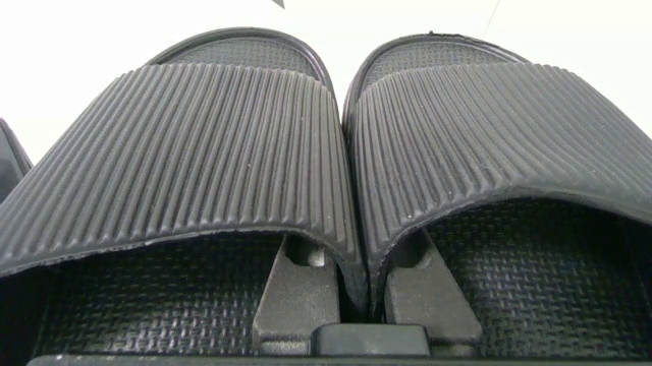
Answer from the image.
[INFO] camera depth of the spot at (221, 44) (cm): 15.1
